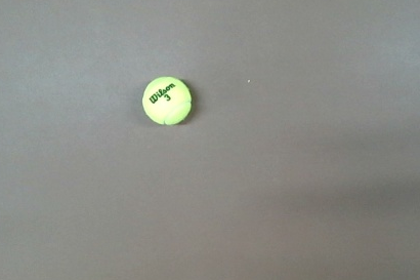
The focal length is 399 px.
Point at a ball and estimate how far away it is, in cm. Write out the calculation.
Pixel: (167, 101)
Endpoints: (141, 101), (192, 101)
Size in pixels = 192 − 141 = 51 px
Real size ≈ 7.0 cm
Depth = focal length × real size / size in pixels = 399 × 7.0 / 51 = 54.8 cm
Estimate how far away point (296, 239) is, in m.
0.64
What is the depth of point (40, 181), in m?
0.63
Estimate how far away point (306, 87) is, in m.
0.60
